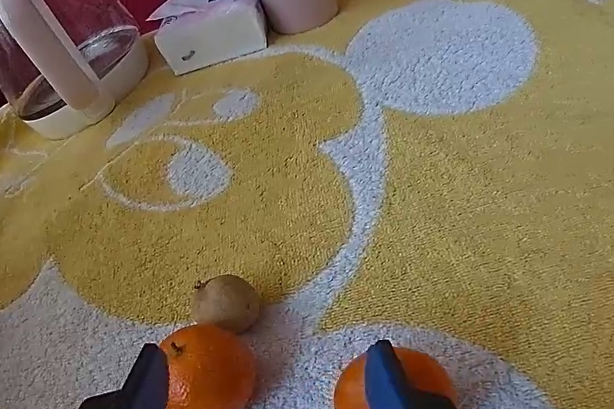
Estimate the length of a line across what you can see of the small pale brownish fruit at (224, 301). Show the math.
Actual span ≈ 2.8 cm
Edges: (193, 293), (259, 310)
Span in pixels = √((259 − 193)² + (310 − 293)²) = 68 px
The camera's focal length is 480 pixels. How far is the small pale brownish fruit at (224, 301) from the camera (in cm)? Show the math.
Depth = focal length × actual span ÷ span in pixels = 480 × 2.8 ÷ 68 = 19.8 cm
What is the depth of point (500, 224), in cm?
18.9
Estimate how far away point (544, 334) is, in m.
0.150
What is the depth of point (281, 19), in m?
0.387
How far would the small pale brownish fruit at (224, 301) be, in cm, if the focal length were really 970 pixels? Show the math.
Depth = focal length × actual span ÷ span in pixels = 970 × 2.8 ÷ 68 = 39.9 cm
